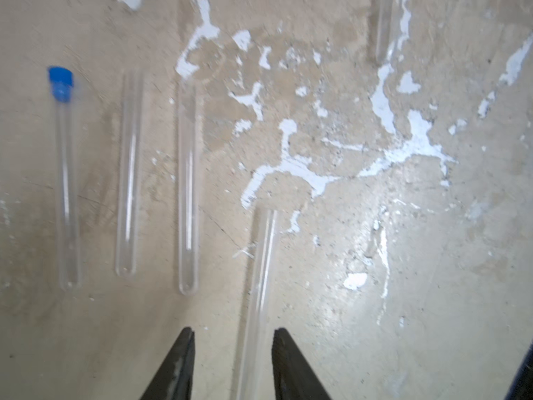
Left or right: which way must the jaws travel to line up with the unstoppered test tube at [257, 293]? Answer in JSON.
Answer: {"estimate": "right"}
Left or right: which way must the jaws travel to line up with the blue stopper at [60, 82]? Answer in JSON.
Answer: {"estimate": "left"}
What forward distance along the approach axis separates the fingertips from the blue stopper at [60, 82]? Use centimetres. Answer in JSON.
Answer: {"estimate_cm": 14.0}
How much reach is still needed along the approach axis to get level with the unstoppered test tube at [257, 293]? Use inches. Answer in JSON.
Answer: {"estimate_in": 2.8}
